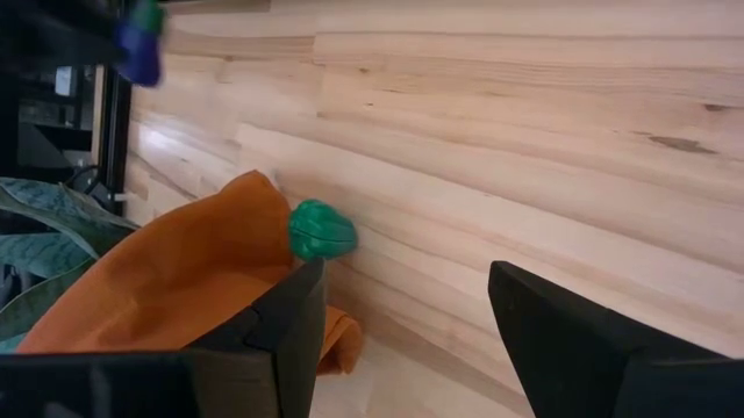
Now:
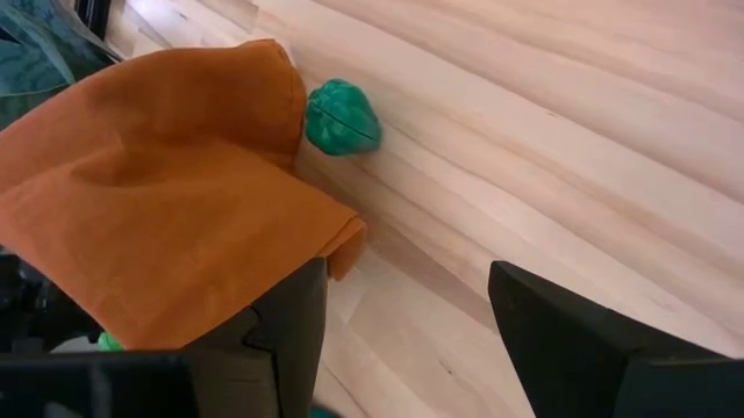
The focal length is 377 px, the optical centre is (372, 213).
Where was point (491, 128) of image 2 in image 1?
[443, 214]
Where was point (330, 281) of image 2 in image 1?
[341, 375]
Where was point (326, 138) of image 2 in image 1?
[306, 252]
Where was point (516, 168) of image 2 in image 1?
[472, 246]
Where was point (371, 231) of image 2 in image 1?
[365, 323]
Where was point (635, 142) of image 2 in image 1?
[559, 207]
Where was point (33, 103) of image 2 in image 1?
[66, 282]
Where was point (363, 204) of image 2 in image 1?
[356, 298]
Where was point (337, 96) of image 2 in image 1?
[310, 216]
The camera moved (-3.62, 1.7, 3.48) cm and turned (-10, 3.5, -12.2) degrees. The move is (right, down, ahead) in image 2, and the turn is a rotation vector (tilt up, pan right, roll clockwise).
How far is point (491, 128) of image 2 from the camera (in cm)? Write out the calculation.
Same point in image 1: (443, 214)
Lens distortion: small
Corrected for the turn = (443, 214) rotated by (10, -3.5, 12.2) degrees = (425, 161)
Parallax in x = 425 - 491 = -66 px
Pixels from centre = 425 - 372 = 53 px
Depth = (focal length * move right - pixels from centre * move ahead) / parallax = (377 * (-3.62) - 53 * 3.48) / (-66) = (-1364.74 - 184.44) / (-66) = -1549.18 / (-66) = 23.5 cm
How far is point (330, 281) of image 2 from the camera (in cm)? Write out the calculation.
Same point in image 1: (341, 375)
Lens distortion: small
Corrected for the turn = (341, 375) rotated by (10, -3.5, 12.2) degrees = (295, 291)
Parallax in x = 295 - 330 = -35 px
Pixels from centre = 295 - 372 = -77 px
Depth = (focal length * move right - pixels from centre * move ahead) / parallax = (377 * (-3.62) - (-77) * 3.48) / (-35) = (-1364.74 - (-267.96)) / (-35) = -1096.78 / (-35) = 31.3 cm
